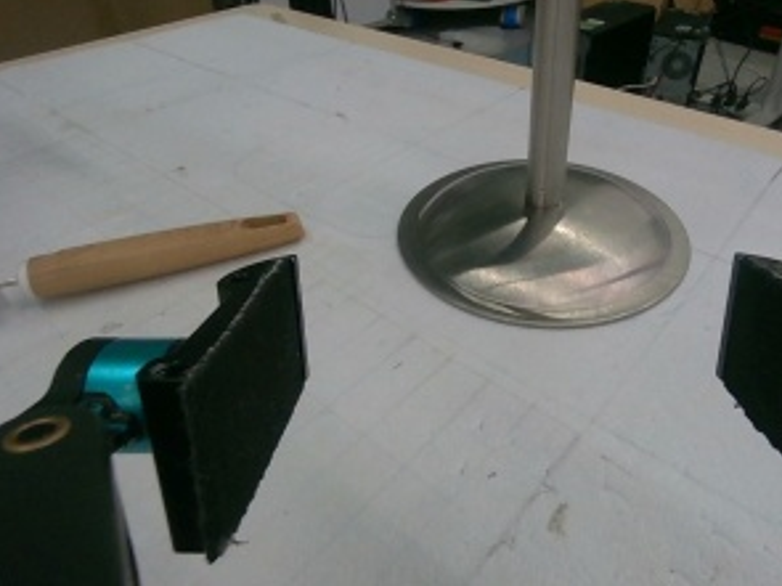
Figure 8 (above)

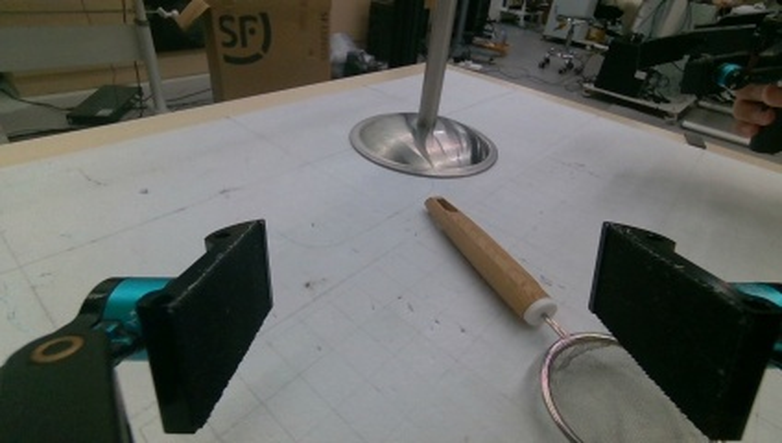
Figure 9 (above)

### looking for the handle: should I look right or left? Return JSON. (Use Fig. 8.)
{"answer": "left"}

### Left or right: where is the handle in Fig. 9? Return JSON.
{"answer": "right"}

